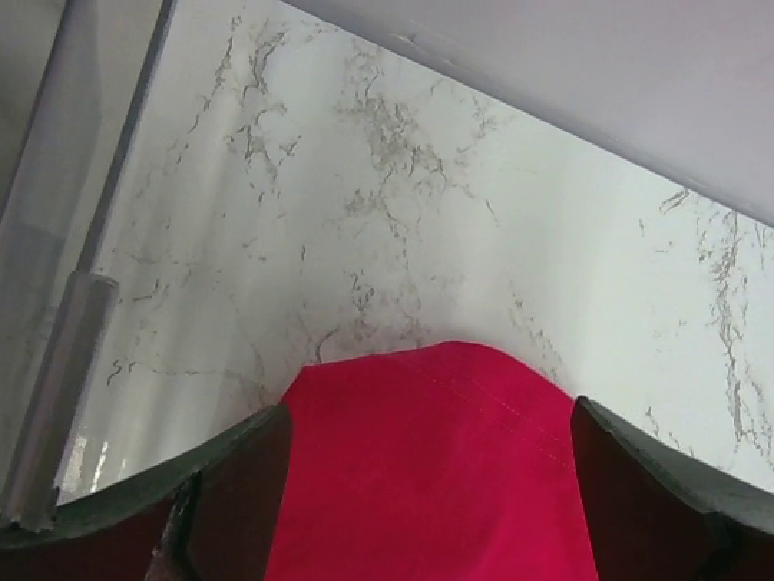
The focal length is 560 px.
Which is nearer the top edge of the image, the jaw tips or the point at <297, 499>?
the jaw tips
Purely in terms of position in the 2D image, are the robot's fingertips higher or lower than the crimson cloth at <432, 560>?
higher
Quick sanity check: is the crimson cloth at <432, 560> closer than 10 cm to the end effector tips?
yes
